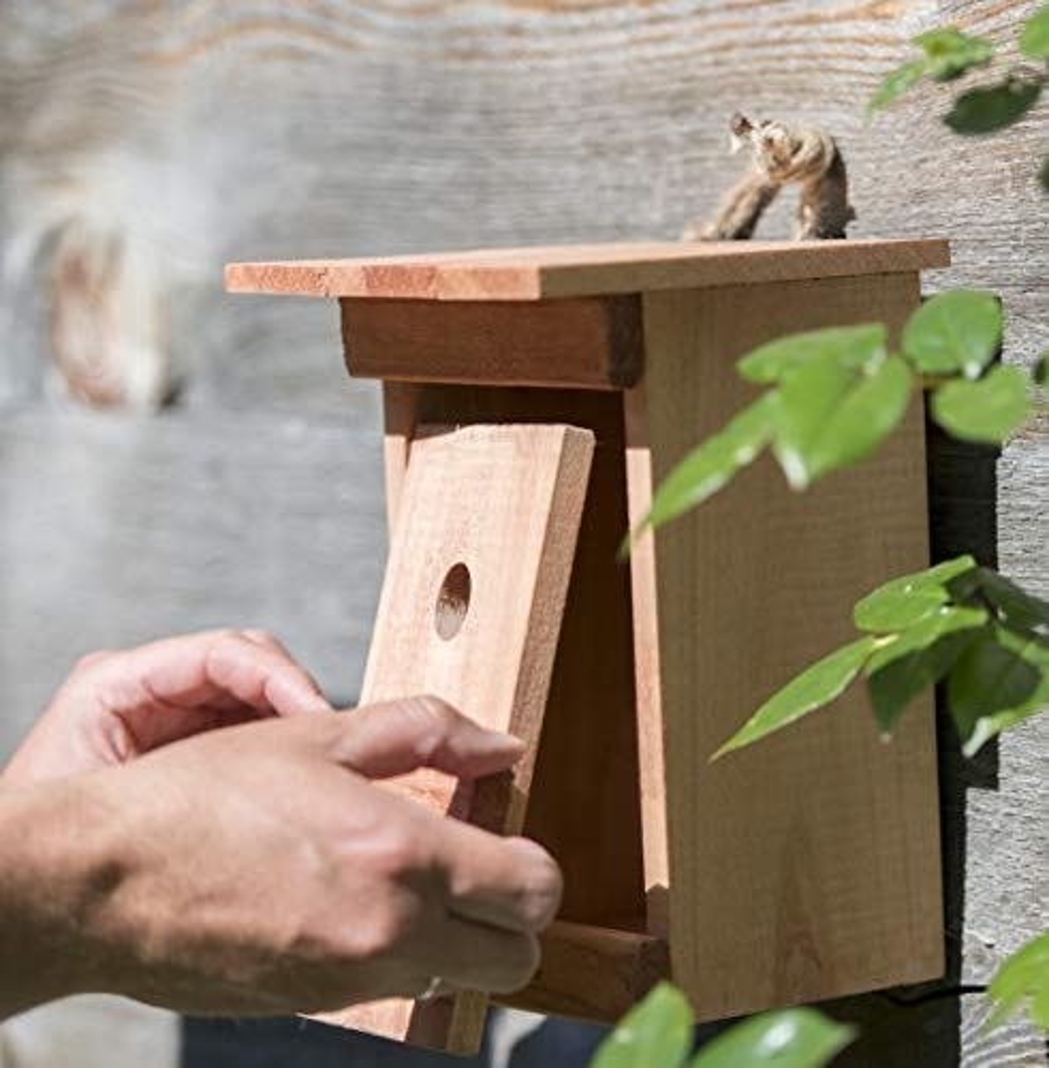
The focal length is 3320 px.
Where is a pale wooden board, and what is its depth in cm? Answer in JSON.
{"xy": [733, 635], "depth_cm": 86.6}
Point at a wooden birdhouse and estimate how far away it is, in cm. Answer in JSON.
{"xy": [650, 626], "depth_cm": 85.0}
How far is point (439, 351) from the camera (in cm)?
89.0
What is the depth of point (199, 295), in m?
1.217
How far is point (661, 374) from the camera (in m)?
0.848
